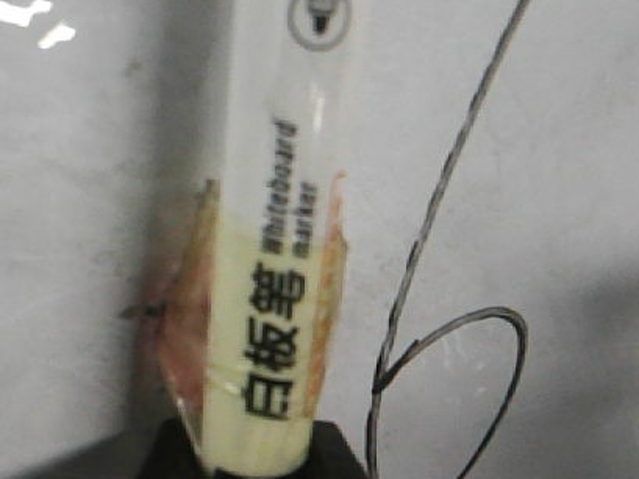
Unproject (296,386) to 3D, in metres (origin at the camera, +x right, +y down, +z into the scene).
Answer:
(-0.003, 0.017, 0.086)

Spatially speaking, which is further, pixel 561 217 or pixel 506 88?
pixel 561 217

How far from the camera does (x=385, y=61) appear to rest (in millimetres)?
121

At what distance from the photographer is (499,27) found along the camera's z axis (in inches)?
5.21

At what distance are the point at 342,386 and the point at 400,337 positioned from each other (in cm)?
1.5

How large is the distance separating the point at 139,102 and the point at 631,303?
0.142 metres

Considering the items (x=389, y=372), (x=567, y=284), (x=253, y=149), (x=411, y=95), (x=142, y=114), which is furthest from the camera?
(x=567, y=284)

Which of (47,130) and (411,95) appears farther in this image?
(411,95)

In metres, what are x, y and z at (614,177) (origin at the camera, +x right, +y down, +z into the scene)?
(0.061, -0.013, 0.169)

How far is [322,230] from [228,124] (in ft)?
0.050

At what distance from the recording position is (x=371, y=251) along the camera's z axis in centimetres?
13.7

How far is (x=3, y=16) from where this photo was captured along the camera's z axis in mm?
87

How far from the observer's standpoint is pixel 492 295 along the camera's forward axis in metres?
0.163

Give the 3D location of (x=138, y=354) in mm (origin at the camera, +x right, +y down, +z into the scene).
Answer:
(-28, 18, 115)

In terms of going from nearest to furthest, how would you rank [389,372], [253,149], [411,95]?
[253,149]
[411,95]
[389,372]

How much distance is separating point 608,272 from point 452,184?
0.204ft

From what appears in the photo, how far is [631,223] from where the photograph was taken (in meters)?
0.181

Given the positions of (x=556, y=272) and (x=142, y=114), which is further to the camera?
(x=556, y=272)

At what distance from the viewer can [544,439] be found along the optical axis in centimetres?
20.0

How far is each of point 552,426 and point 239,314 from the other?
0.139 metres

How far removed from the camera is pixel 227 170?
0.083m

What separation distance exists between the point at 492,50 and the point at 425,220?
3.1cm

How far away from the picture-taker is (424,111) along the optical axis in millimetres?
130
